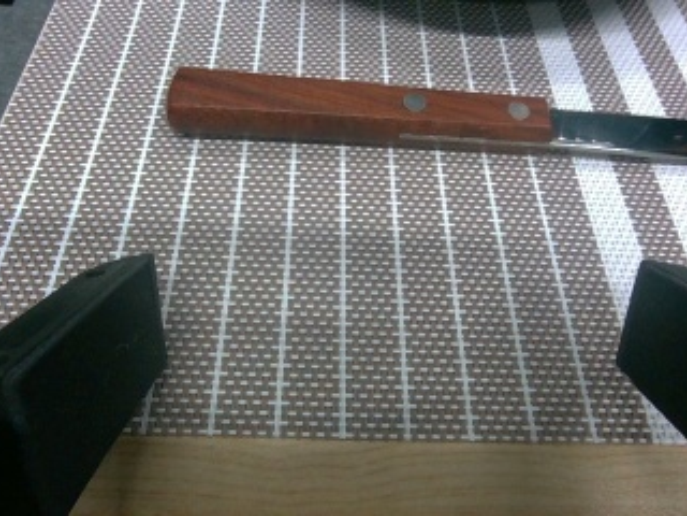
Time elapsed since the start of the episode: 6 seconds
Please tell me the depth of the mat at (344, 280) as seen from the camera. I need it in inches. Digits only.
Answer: 4.2
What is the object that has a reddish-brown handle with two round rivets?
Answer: A knife
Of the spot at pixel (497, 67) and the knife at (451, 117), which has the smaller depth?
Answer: knife at (451, 117)
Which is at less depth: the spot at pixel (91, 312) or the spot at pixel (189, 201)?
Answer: spot at pixel (91, 312)
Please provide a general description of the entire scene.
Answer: A knife with a wooden handle lies across a woven brown and white striped placemat, with part of a dark object visible at the top edge. A light wooden surface appears along the bottom, and two black gripper fingers are visible at the left and right sides.
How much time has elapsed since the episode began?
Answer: 6 seconds
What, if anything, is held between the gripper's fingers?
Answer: Nothing
